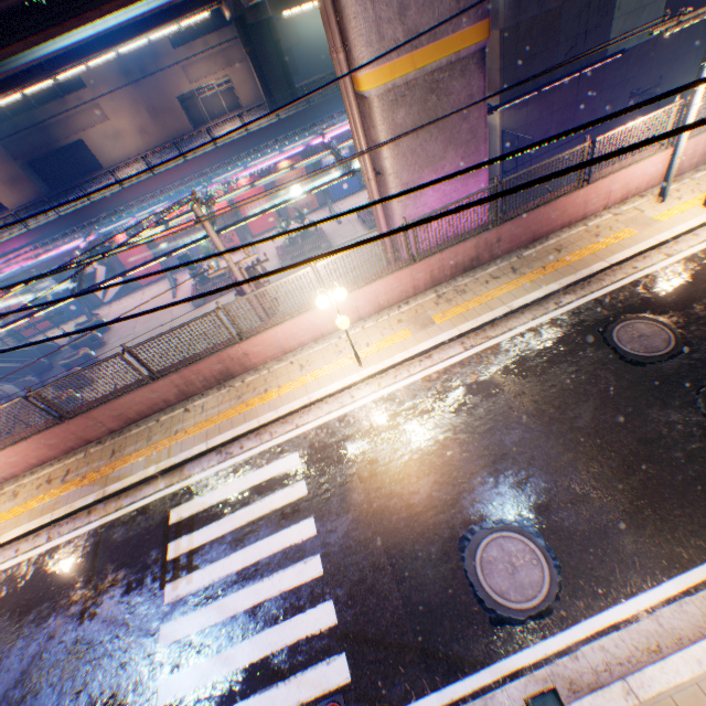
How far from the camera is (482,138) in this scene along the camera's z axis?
9562mm

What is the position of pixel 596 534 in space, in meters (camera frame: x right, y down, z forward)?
(3.80, 2.83, 5.51)

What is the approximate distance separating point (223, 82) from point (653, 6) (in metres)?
39.0

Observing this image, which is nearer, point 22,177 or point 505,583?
point 505,583

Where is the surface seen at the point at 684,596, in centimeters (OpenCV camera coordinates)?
(450, 330, 479)

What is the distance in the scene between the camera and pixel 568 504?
5.88 meters

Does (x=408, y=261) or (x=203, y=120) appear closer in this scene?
(x=408, y=261)

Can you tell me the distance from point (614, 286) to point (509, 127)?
15173 mm

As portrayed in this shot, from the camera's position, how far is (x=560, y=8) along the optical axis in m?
16.4

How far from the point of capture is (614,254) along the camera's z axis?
9.05m

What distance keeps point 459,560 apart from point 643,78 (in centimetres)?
2760

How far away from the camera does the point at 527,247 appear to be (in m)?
10.2

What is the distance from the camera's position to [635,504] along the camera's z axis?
5621mm

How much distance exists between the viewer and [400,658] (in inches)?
205

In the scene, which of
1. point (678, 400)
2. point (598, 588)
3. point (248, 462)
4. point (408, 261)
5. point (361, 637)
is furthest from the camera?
point (408, 261)

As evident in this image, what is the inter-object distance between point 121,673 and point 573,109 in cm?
2857

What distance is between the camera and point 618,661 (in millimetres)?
4562

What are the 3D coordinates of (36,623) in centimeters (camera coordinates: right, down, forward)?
(-642, 550, 717)

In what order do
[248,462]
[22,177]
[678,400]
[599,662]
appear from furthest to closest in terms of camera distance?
[22,177]
[248,462]
[678,400]
[599,662]

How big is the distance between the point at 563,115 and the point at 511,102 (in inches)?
207

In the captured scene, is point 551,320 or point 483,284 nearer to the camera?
point 551,320

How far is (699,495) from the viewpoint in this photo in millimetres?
5461

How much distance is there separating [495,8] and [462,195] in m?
12.5
